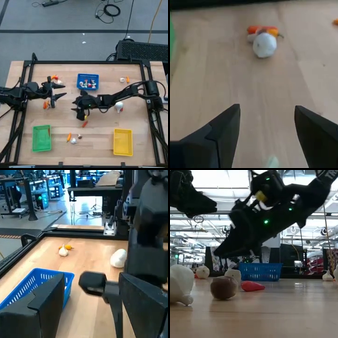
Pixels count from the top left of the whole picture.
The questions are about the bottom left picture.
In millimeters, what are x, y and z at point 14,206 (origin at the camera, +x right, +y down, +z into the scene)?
(-1932, -1330, 4137)

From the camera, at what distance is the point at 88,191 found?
119.8cm

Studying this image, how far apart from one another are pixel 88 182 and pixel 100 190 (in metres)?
0.124

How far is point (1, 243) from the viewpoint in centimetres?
267.8

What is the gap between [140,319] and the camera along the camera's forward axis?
0.260 feet

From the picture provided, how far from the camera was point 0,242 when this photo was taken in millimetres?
2679

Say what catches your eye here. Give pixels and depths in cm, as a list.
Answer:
- blue basket (27, 284): 36.0 cm

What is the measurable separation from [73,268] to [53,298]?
0.413 meters

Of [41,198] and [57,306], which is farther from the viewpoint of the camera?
[41,198]

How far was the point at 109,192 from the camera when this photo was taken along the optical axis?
1156 mm

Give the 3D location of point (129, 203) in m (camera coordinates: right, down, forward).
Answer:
(0.082, -0.093, 0.280)

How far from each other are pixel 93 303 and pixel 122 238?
0.380m

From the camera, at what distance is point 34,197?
442.3 cm

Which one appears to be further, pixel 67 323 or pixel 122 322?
pixel 67 323

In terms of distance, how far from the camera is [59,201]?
5257 millimetres

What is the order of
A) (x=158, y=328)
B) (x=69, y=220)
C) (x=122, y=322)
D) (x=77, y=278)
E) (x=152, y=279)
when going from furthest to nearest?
(x=69, y=220), (x=77, y=278), (x=122, y=322), (x=152, y=279), (x=158, y=328)

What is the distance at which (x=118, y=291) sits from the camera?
213mm

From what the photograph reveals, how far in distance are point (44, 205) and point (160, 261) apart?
4.870m
